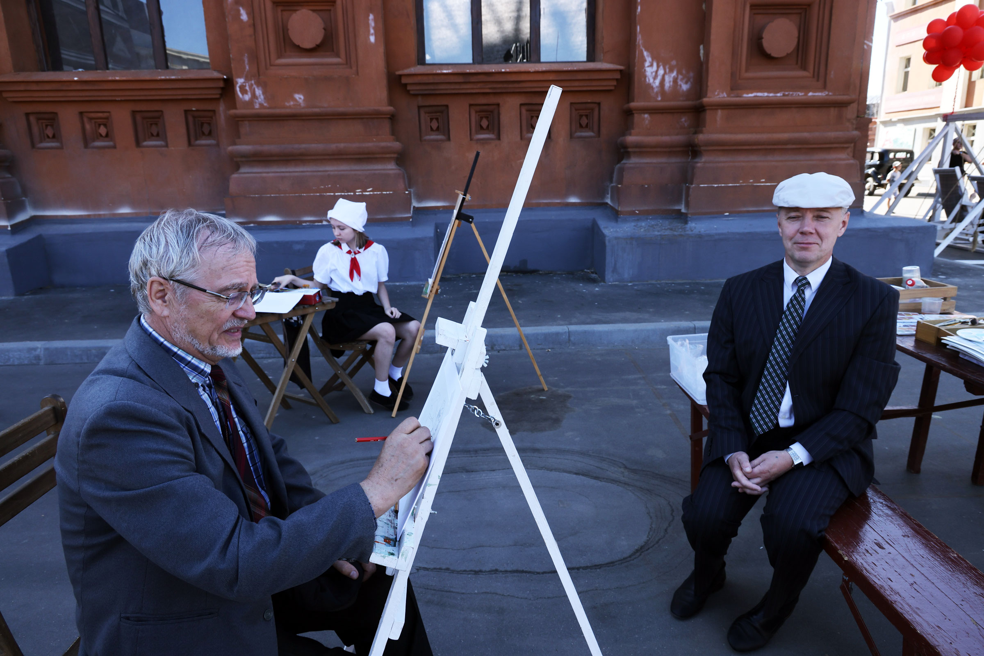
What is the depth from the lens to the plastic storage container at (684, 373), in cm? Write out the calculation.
Edges: (699, 333), (699, 404)
Real span across the line of sight ≈ 34.5 cm
Span in the image = 404 - 333 = 71 px
Focal length ≈ 660 px
Distance from the camera = focal length · real span / span in the image = 660 · 34.5 / 71 = 320.7 cm
